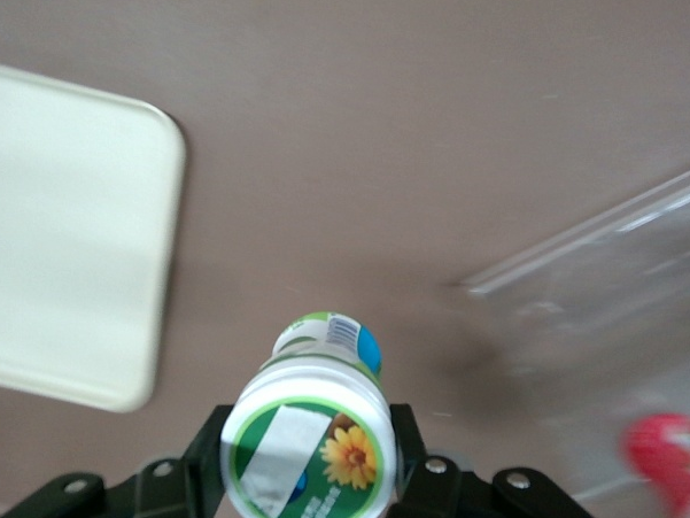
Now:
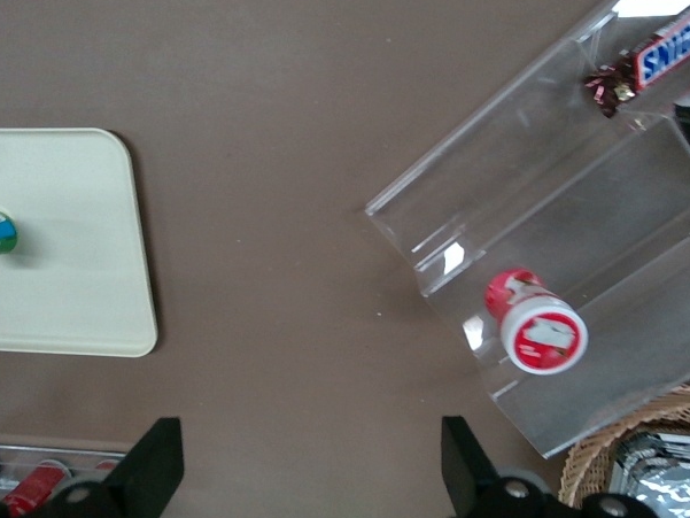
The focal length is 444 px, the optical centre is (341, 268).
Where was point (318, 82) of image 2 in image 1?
[454, 120]
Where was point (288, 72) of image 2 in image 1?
[421, 100]
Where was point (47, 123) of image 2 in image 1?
[82, 81]
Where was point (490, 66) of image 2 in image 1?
[661, 154]
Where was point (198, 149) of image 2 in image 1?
[276, 164]
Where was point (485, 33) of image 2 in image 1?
[665, 116]
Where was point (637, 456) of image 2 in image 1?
out of view
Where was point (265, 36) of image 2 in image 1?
[405, 49]
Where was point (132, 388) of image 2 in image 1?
[91, 446]
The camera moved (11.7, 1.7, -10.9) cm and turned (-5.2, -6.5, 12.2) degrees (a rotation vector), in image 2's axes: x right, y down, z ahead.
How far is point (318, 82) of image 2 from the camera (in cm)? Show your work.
Same point in image 1: (454, 120)
Lens distortion: small
Without the rotation = (454, 120) rotated by (5.2, 6.5, -12.2) degrees = (473, 40)
Shift in x = 473 - 318 = 155 px
Pixels from centre = 473 - 341 = 132 px
Depth = (focal length · move right - pixels from centre · move ahead) / shift = (444 · 11.7 - 132 · (-10.9)) / 155 = (5194.8 - (-1438.8)) / 155 = 6633.6 / 155 = 42.8 cm
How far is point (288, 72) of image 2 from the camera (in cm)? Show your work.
Same point in image 1: (421, 100)
Lens distortion: small
Without the rotation = (421, 100) rotated by (5.2, 6.5, -12.2) degrees = (434, 28)
Shift in x = 434 - 288 = 146 px
Pixels from centre = 434 - 341 = 93 px
Depth = (focal length · move right - pixels from centre · move ahead) / shift = (444 · 11.7 - 93 · (-10.9)) / 146 = (5194.8 - (-1013.7)) / 146 = 6208.5 / 146 = 42.5 cm
